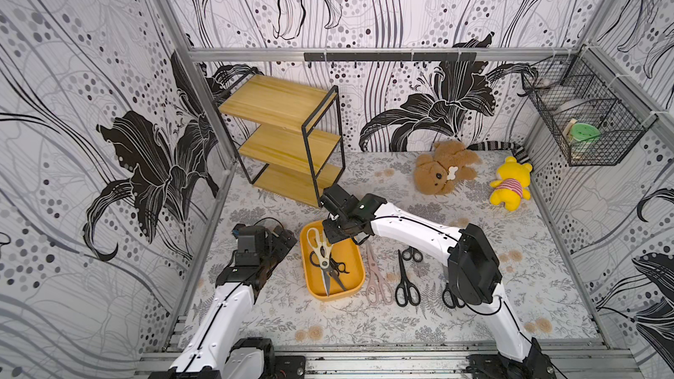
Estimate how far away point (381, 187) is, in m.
1.132
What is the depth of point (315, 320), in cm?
83.7
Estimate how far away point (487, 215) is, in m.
1.051
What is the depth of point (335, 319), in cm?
83.8
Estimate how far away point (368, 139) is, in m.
1.233
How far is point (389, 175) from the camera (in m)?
1.171
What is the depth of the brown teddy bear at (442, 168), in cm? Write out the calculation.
Endpoints: (414, 185), (470, 151)
True size ≈ 22.7 cm
Size in the image = √((470 − 414)² + (185 − 151)²) = 66 px
Focal length ≈ 310 px
Depth = focal length × true size / size in the image = 310 × 22.7 / 66 = 106.6 cm
